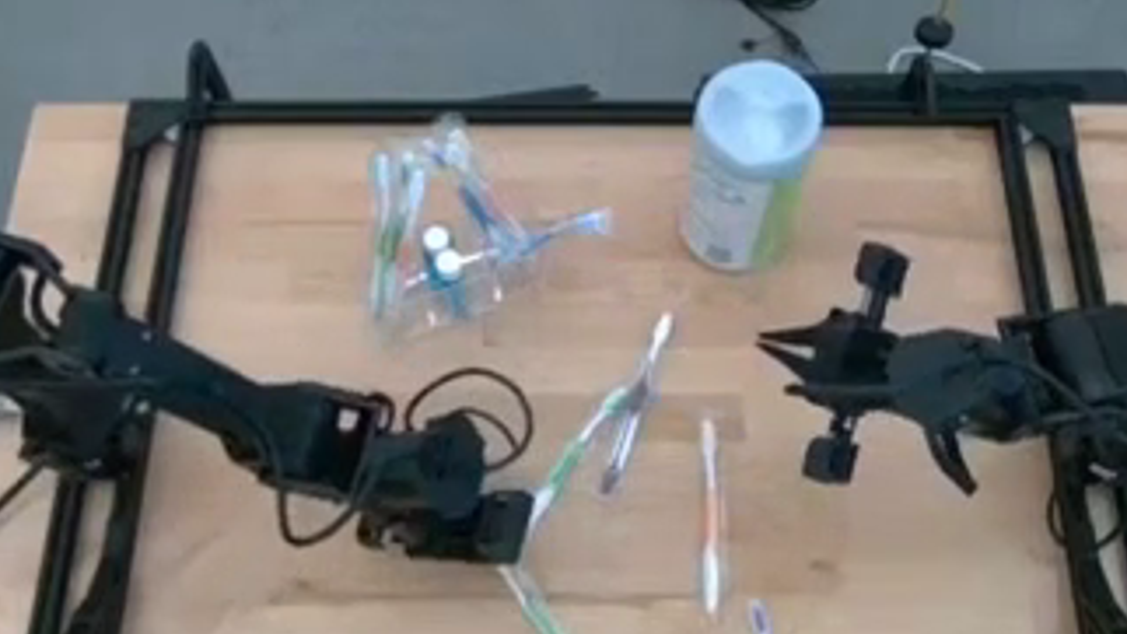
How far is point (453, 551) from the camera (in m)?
0.984
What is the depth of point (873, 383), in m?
0.763
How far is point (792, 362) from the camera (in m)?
0.840
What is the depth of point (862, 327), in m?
0.750
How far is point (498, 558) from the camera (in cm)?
87.5
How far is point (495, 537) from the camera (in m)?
0.879
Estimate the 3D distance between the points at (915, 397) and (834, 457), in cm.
7.2
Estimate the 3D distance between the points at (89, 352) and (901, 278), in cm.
56.4
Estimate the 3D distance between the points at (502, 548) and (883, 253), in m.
0.368
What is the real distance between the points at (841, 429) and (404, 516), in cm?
34.7
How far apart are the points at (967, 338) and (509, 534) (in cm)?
38.6
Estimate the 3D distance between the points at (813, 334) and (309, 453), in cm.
38.1
